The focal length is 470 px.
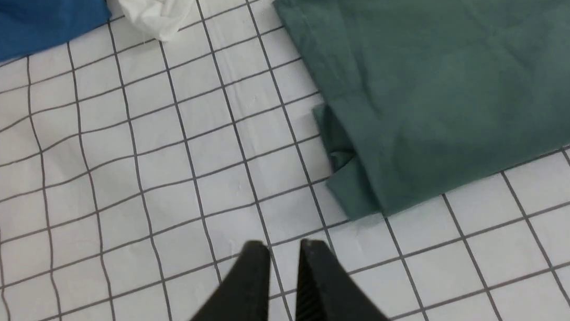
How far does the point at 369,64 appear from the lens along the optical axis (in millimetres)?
417

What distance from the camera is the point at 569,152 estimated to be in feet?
1.195

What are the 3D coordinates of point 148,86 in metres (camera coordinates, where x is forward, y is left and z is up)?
(0.455, 0.133, 0.072)

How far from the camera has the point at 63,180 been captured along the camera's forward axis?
1.436 ft

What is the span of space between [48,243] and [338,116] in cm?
28.0

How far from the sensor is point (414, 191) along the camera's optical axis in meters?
0.363

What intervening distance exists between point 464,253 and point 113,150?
0.312 m

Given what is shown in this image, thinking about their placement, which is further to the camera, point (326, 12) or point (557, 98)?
point (326, 12)

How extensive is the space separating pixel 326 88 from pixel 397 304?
18.7 cm

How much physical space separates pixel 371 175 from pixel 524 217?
4.48 inches

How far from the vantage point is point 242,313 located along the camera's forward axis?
8.1cm

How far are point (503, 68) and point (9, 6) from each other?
493 mm

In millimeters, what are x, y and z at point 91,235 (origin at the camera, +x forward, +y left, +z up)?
(414, 170, -66)

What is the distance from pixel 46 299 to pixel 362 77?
0.332m

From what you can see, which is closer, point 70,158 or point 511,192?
point 511,192

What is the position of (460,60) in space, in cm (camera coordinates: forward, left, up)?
(40.3, -14.8, 8.5)

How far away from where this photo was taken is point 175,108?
1.447ft

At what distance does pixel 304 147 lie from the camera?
0.405 m

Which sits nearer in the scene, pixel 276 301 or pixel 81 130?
pixel 276 301

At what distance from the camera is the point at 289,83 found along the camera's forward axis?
0.428 metres

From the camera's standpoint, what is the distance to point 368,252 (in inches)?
14.47
